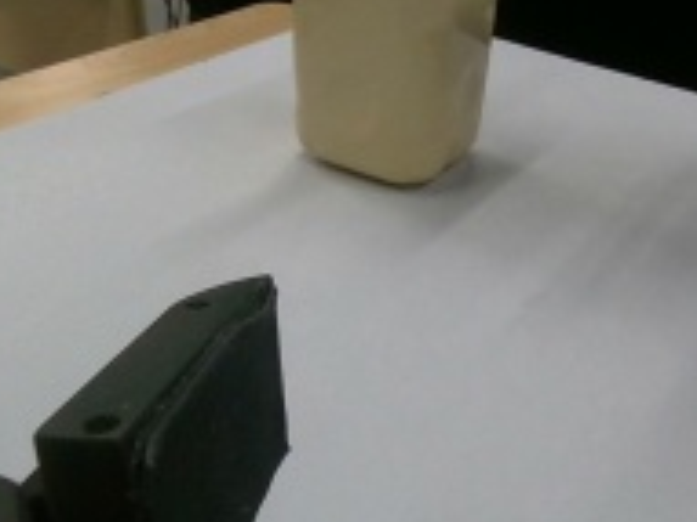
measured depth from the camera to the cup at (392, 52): 38.0 centimetres
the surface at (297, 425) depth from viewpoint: 27.7 centimetres
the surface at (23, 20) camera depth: 216.3 centimetres
